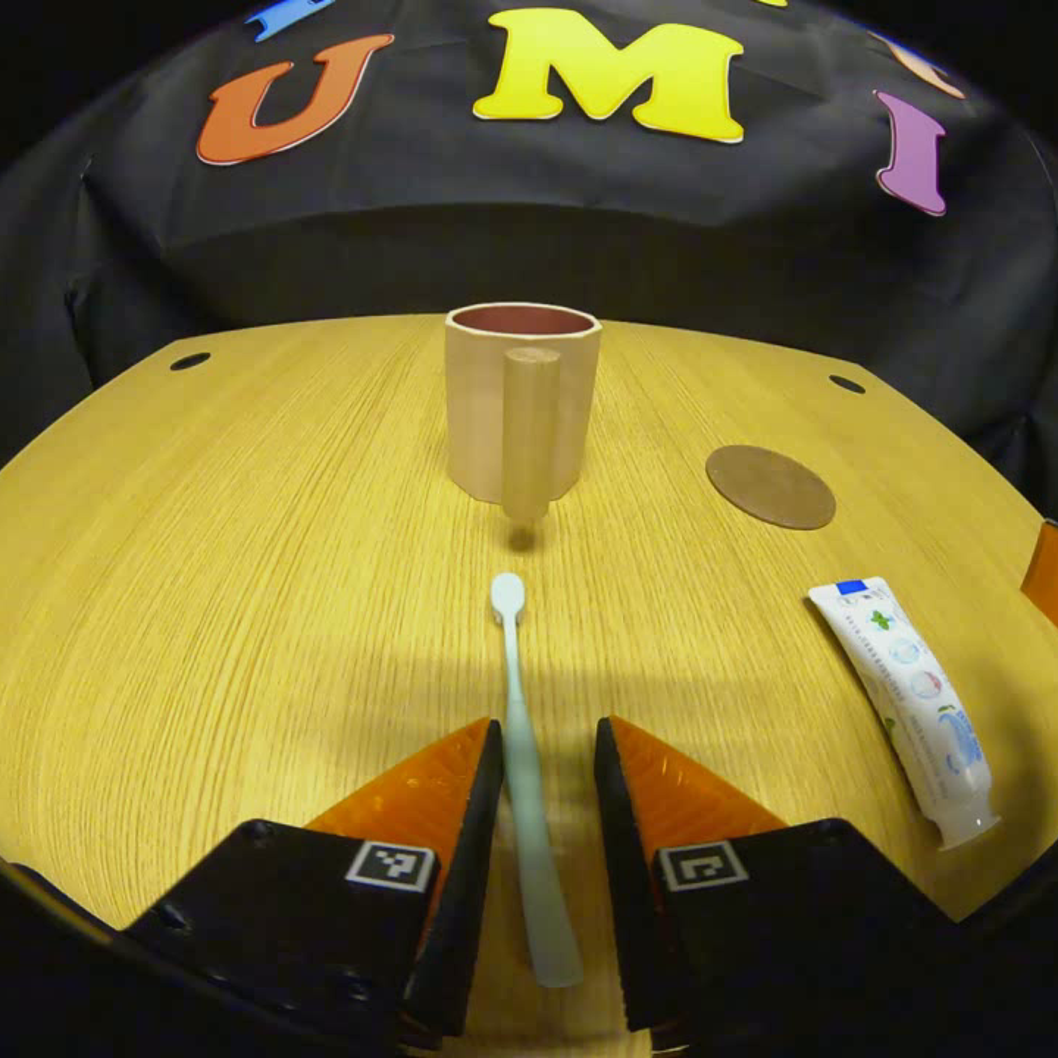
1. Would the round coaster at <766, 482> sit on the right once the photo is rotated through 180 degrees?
no
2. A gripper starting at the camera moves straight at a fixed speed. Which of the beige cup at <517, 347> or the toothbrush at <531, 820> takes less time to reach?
the toothbrush
